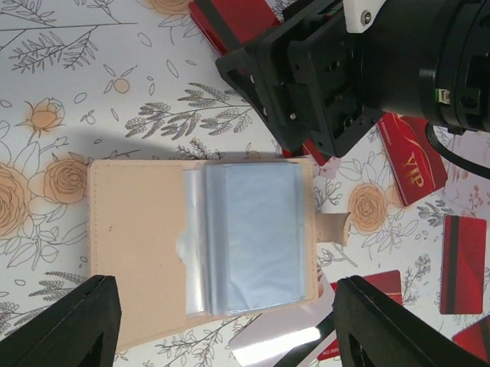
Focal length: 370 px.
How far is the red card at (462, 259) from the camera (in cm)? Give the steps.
Actual size ≈ 8.5 cm
Endpoints: (460, 314), (465, 217)
Size in the image = sqrt((465 - 460)^2 + (314 - 217)^2) = 97 px
Distance = focal length * actual size / size in the image = 370 * 8.5 / 97 = 32.4 cm
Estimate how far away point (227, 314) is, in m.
0.237
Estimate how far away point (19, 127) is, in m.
0.204
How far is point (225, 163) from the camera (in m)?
0.242
